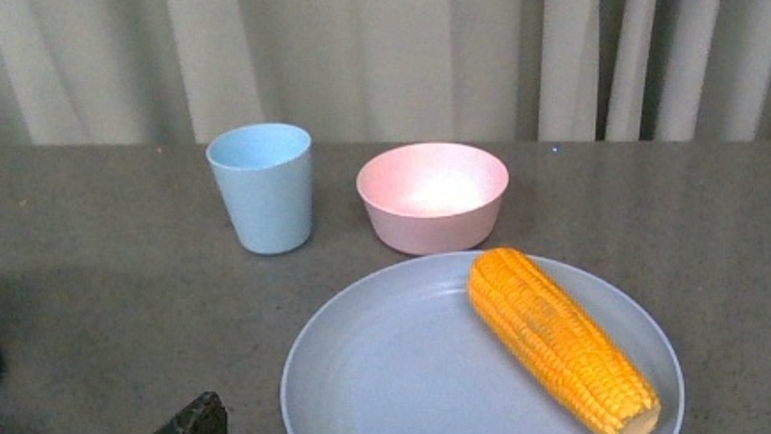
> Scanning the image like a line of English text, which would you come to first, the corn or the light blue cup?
The light blue cup
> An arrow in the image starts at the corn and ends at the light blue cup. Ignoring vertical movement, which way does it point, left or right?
Left
